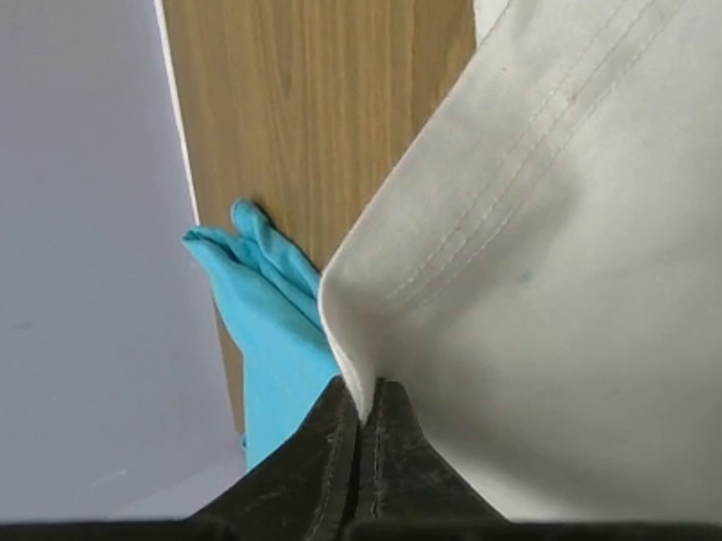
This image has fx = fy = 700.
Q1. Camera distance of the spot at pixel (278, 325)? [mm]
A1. Roughly 326 mm.

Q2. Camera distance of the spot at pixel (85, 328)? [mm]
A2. Roughly 501 mm.

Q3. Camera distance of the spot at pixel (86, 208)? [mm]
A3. Roughly 459 mm.

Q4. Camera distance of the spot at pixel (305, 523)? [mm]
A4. Roughly 73 mm.

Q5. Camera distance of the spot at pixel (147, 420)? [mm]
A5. Roughly 576 mm.

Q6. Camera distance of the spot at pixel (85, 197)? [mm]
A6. Roughly 455 mm.

